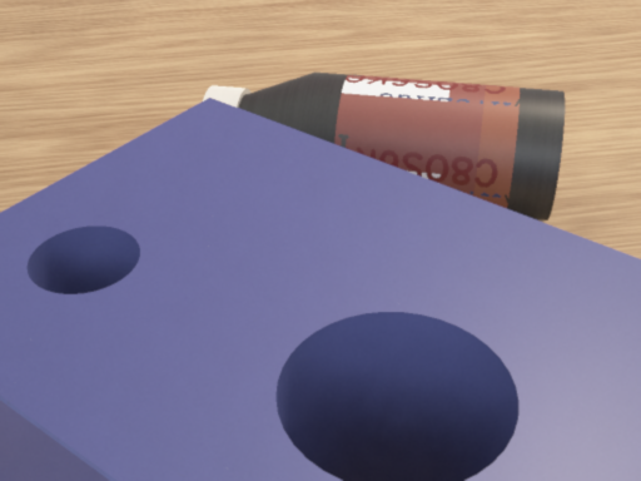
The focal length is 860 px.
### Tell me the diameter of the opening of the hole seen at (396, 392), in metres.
0.044 m

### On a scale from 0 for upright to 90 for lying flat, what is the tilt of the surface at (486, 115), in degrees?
60°

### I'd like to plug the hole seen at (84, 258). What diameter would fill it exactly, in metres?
0.024 m

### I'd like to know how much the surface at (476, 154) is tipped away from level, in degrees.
64°

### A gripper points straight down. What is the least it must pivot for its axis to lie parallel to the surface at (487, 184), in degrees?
0°

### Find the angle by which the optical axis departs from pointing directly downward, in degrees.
53°

